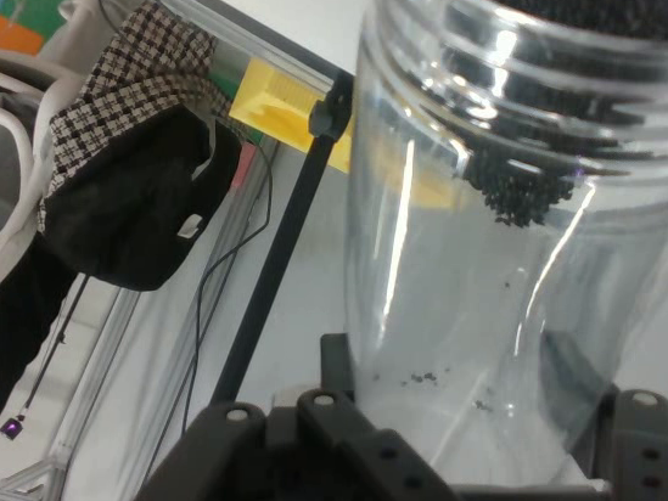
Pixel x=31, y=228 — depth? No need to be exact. Approximately 1.2 meters
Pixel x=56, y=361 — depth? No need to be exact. Approximately 3.3 meters
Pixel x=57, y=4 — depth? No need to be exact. Approximately 2.2 meters
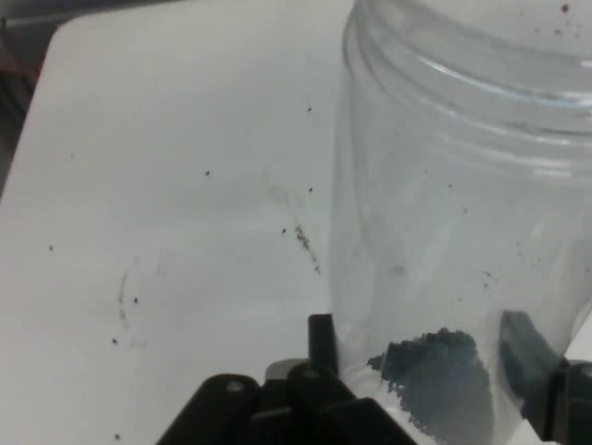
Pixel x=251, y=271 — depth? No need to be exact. Approximately 0.4 meters
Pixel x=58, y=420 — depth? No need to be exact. Approximately 0.4 meters
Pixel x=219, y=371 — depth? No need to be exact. Approximately 0.4 meters
